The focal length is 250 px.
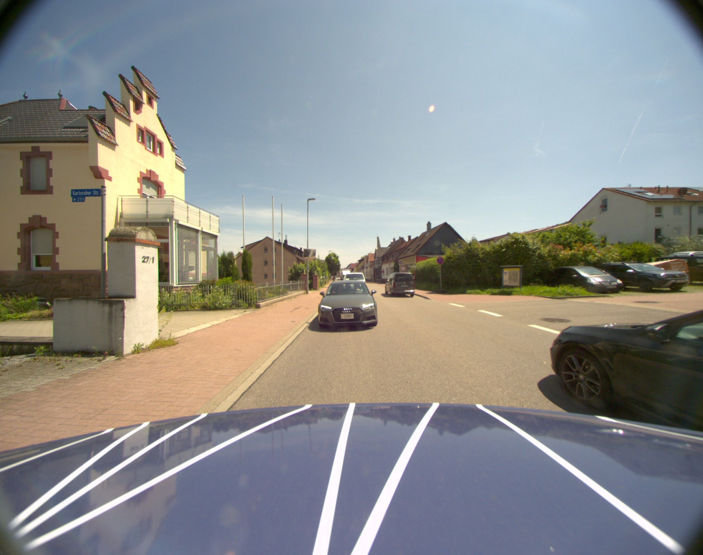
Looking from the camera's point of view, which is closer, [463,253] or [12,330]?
[12,330]

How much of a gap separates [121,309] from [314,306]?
945cm

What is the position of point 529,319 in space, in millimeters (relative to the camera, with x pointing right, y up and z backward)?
(6240, -1387, -8740)

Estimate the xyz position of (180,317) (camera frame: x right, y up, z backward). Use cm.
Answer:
(-717, -154, -1027)

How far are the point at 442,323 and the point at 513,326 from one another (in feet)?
7.05

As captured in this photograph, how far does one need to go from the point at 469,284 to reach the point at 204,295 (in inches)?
700

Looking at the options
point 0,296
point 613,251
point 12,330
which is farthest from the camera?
point 613,251

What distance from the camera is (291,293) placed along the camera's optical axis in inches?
680

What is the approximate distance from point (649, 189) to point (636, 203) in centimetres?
806

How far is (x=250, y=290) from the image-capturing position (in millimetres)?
11541

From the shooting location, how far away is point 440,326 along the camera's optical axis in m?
7.87

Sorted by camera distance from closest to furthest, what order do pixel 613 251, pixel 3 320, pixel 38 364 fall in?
pixel 38 364 < pixel 3 320 < pixel 613 251

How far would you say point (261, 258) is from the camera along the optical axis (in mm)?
53145

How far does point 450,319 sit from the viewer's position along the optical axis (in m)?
9.07

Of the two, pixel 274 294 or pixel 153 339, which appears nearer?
pixel 153 339

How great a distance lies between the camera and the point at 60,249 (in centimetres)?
1176

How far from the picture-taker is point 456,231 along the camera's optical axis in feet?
123

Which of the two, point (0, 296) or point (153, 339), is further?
point (0, 296)

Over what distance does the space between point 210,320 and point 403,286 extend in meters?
11.9

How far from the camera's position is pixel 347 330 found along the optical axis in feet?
25.0

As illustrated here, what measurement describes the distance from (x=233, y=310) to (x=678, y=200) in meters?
52.7

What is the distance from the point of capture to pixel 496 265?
1796cm

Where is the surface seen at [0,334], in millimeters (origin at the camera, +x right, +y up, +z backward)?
(-11536, -1766, -8074)
